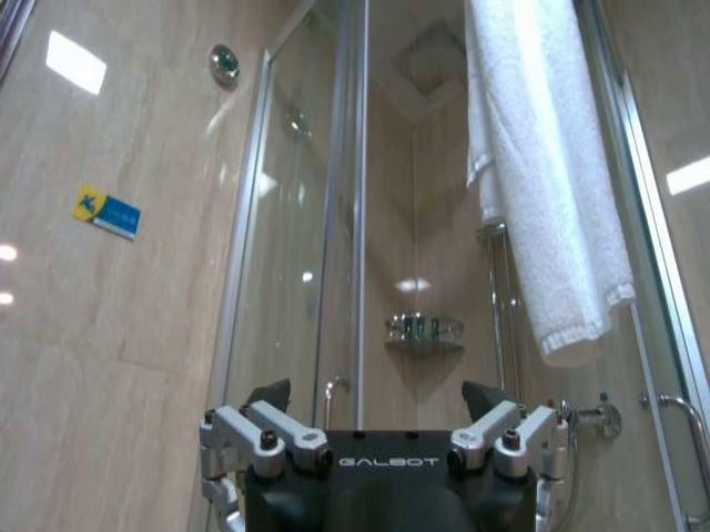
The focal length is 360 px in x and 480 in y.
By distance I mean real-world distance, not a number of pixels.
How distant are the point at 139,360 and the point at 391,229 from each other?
988 millimetres

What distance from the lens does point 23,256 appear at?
0.691 m

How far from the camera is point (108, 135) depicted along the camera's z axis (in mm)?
830

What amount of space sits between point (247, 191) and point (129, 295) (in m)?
0.368

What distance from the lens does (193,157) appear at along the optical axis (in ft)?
3.170

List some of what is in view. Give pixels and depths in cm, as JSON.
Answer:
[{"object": "white towel", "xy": [544, 166], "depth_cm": 52.0}]

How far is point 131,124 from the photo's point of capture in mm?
869

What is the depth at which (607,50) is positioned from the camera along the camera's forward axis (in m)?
0.837

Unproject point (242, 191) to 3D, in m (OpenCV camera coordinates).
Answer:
(-0.330, -0.176, 1.035)

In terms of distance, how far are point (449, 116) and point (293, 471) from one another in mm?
1661

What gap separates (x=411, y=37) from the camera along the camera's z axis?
1174mm

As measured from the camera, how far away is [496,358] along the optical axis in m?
1.248

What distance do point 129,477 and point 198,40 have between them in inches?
34.16

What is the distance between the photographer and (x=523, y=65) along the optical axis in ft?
1.890

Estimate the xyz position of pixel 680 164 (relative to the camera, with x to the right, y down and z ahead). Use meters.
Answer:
(0.893, -0.226, 0.997)

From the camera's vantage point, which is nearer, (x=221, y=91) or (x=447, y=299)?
(x=221, y=91)

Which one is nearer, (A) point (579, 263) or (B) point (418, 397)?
(A) point (579, 263)

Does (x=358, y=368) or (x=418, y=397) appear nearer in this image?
(x=358, y=368)
